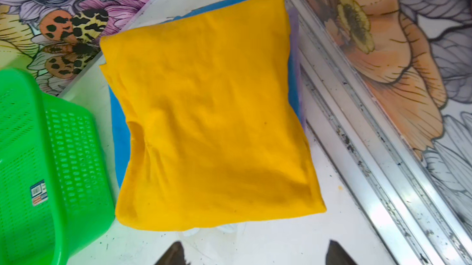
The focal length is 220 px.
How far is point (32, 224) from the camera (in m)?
0.386
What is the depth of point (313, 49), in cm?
30.0
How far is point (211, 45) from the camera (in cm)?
21.8
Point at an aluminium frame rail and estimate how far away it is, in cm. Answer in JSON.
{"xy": [369, 132], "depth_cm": 27.1}
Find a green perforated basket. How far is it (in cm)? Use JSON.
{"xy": [19, 159], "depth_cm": 40.5}
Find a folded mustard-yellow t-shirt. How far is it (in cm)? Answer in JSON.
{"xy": [212, 126], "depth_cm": 21.1}
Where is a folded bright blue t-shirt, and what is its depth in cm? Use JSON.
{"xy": [121, 140], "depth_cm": 28.1}
